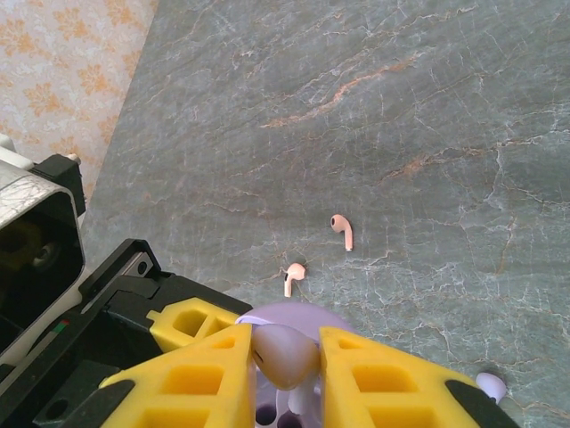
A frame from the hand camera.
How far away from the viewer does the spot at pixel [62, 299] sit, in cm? Its depth is about 13.3 centimeters.
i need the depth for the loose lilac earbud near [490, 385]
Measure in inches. 8.6 inches from the camera.
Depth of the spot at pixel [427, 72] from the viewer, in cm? It's roughly 29.8 centimeters from the lens.
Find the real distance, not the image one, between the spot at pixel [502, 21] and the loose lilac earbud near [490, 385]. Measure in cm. About 26.7 centimeters, straight-line.
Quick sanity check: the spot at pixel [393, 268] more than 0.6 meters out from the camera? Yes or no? no
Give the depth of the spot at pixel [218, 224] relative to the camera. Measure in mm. 404 millimeters or so.
